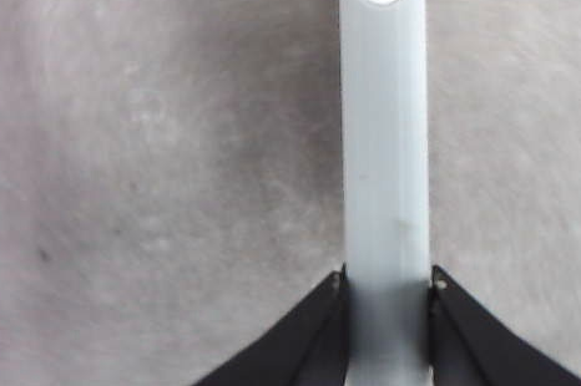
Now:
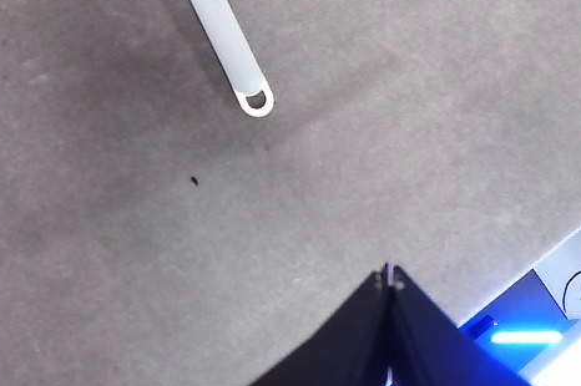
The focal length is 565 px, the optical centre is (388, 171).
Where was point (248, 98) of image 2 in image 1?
hidden
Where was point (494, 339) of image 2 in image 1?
out of view
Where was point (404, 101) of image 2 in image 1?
out of view
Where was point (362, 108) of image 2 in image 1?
out of view
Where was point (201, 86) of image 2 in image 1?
hidden
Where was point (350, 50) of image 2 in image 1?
[543, 307]
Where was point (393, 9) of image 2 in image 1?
out of view
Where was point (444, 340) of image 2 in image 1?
on the gripper
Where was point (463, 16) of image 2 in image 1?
out of view
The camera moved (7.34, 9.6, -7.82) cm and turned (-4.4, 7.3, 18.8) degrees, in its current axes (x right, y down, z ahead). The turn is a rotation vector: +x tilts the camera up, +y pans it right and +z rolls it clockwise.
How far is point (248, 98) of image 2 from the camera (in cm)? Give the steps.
Match in image 1: hidden, so can't triangulate
Depth by eye ≈ 32.5 cm
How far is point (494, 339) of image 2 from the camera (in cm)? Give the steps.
Match in image 1: out of view, so can't triangulate
Depth by eye ≈ 88.9 cm
